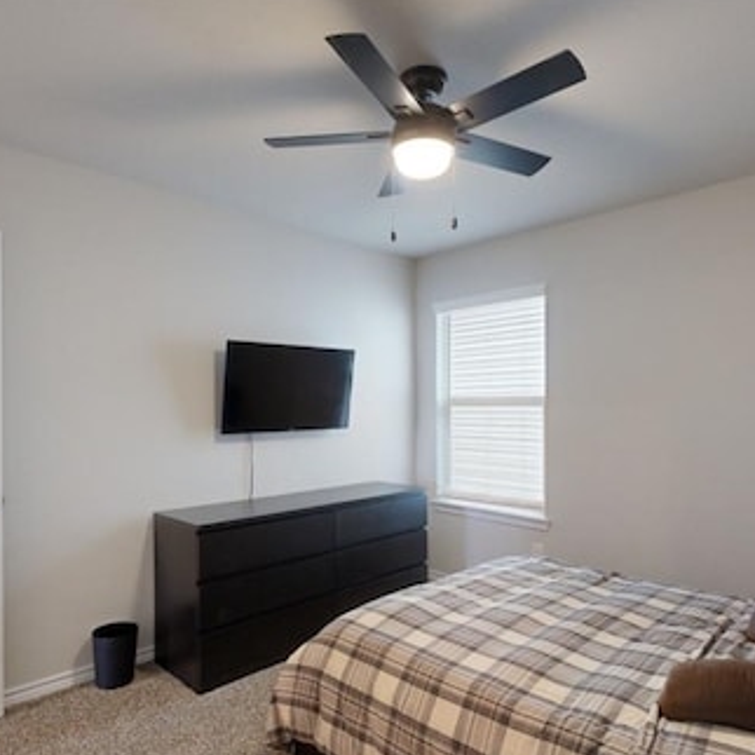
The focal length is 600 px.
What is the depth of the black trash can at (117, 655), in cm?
282.6
